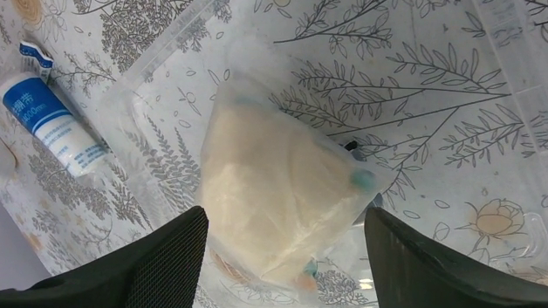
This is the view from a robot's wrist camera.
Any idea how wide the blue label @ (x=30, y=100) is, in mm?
about 31 mm
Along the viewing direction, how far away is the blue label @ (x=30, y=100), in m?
about 0.27 m
